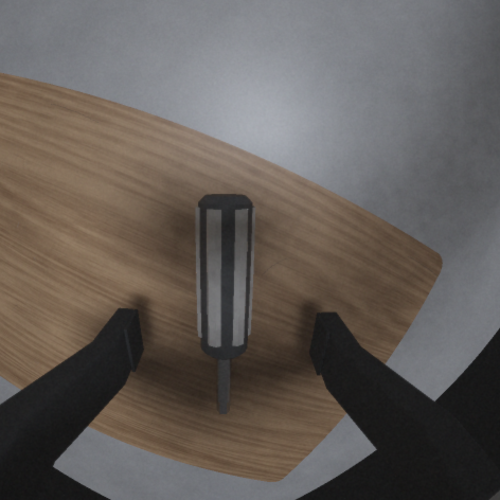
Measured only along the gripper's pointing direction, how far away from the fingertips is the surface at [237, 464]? 1.5 cm.
